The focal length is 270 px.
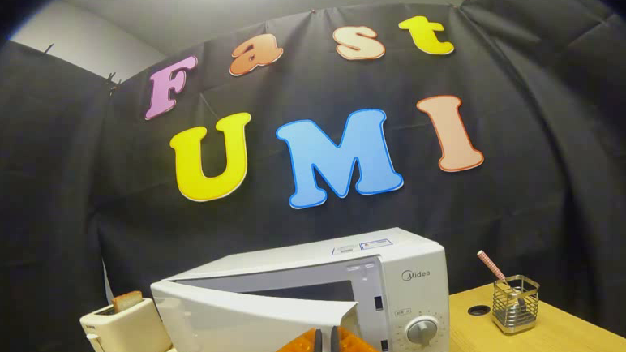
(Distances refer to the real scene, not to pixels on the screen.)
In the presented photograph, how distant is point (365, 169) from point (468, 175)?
309 mm

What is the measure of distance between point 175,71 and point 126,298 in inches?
41.00

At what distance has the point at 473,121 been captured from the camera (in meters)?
0.723

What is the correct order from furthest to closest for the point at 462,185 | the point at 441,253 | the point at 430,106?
the point at 430,106 > the point at 462,185 > the point at 441,253

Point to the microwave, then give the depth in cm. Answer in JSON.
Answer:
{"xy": [362, 288], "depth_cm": 29.3}

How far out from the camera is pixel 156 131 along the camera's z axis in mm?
924

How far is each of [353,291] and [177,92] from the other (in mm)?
1079

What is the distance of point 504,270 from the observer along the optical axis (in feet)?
1.927

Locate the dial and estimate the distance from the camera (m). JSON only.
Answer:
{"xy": [423, 330], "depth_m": 0.238}

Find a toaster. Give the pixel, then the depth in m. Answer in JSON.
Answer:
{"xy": [124, 338], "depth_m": 0.357}

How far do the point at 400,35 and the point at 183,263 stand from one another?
1.244m

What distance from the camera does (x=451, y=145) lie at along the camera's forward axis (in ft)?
2.362

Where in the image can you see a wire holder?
(515, 303)

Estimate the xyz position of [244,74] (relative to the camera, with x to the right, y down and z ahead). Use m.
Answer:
(-0.259, -0.455, 0.926)

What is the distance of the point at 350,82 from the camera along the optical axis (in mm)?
836

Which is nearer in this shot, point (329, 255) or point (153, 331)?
point (329, 255)

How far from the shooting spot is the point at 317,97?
2.754ft

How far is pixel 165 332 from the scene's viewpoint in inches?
20.21

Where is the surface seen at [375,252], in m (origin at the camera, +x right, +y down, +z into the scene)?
(0.075, 0.104, 0.300)

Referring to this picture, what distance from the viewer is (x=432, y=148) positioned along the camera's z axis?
732 mm

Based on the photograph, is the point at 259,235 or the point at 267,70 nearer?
the point at 259,235
